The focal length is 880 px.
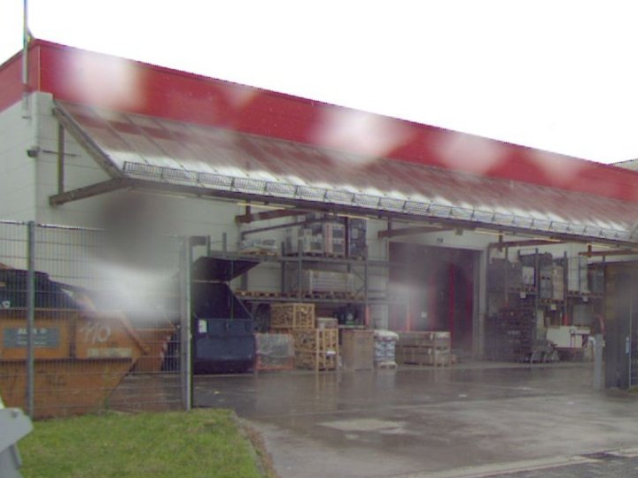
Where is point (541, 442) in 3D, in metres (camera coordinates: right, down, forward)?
(2.76, 2.42, 10.56)

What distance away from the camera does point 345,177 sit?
32244 mm

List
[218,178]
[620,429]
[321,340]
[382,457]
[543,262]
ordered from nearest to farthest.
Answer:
[382,457] < [620,429] < [218,178] < [321,340] < [543,262]

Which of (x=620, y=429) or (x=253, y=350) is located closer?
(x=620, y=429)

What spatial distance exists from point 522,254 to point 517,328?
15.2ft

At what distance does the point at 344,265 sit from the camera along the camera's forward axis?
104 feet

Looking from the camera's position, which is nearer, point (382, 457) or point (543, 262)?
point (382, 457)

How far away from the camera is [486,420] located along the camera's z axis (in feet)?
40.4

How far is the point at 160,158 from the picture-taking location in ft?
91.5

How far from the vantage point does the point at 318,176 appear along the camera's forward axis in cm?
3154

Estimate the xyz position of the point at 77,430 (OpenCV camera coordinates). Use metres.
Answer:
(-2.69, 2.08, 9.96)

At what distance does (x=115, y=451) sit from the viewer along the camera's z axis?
865 centimetres

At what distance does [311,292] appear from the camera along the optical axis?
30720 millimetres

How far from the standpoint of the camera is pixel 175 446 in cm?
899

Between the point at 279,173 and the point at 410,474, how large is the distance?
63.4 feet

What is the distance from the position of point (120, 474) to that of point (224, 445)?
1531 mm

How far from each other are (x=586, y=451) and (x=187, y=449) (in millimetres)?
4633

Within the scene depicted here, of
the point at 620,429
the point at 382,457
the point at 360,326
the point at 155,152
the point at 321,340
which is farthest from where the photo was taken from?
the point at 360,326

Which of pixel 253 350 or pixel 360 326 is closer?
pixel 253 350

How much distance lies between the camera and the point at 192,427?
10.2 metres

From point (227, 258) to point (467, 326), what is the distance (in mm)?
12085

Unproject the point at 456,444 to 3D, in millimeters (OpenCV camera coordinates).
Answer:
(1637, 2347, 10174)

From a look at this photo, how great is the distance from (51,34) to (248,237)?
1111 inches
